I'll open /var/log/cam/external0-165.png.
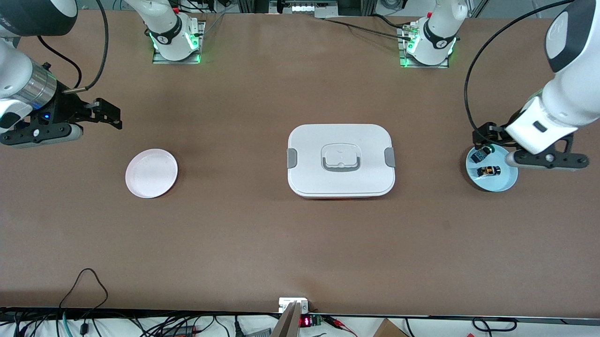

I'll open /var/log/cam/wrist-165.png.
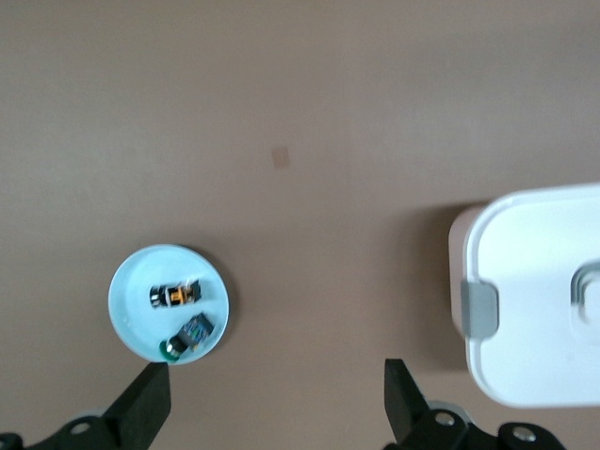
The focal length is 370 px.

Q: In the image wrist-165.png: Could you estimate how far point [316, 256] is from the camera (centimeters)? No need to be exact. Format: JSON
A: {"estimate_cm": 54}
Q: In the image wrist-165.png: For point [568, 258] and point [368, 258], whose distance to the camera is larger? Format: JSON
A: {"estimate": "point [368, 258]"}
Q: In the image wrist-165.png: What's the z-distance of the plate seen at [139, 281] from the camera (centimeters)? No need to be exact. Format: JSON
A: {"estimate_cm": 57}
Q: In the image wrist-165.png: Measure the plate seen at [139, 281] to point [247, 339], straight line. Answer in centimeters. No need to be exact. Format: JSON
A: {"estimate_cm": 19}
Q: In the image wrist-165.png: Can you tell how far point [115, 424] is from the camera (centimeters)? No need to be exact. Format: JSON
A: {"estimate_cm": 11}
